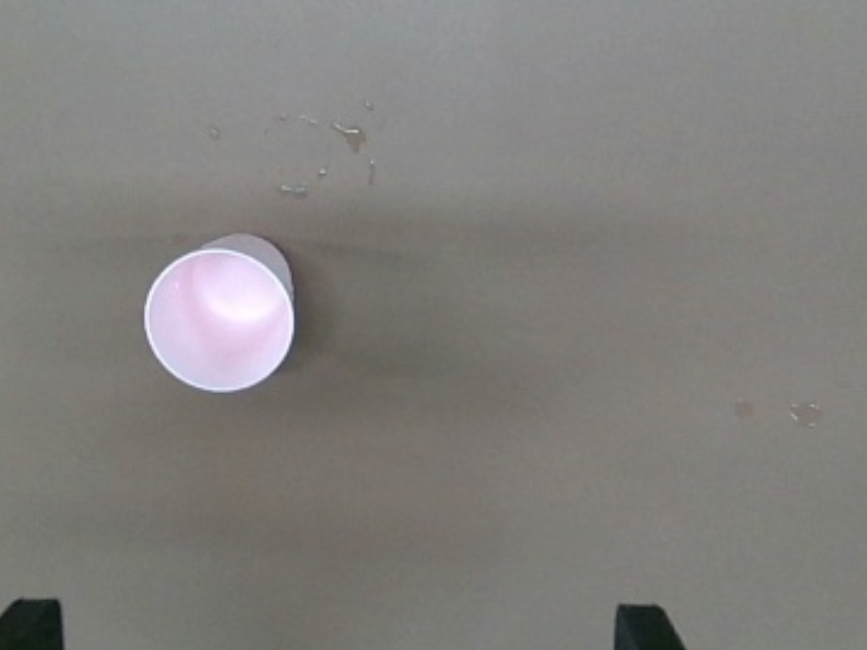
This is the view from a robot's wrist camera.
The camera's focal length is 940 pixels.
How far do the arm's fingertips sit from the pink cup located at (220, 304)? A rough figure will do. about 0.40 metres
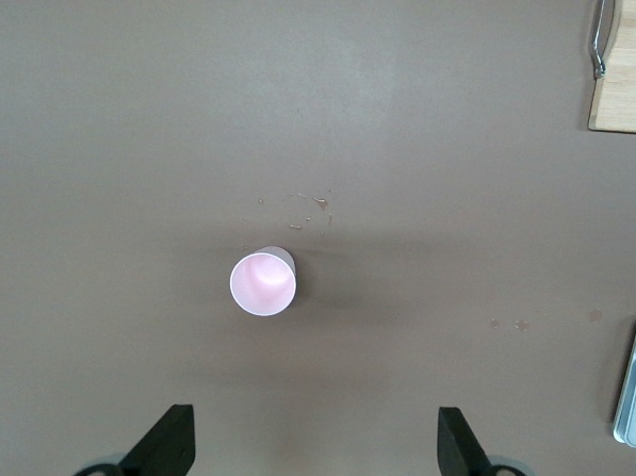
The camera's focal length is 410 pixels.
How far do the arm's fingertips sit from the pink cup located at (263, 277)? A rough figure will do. about 0.40 metres
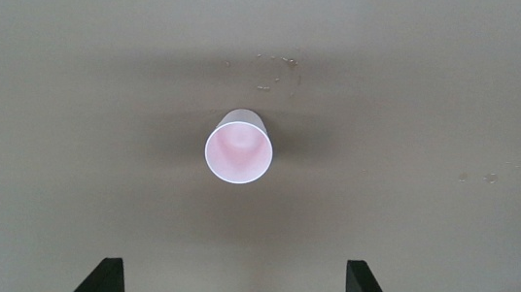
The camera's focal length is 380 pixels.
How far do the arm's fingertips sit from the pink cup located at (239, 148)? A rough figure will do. about 0.34 metres
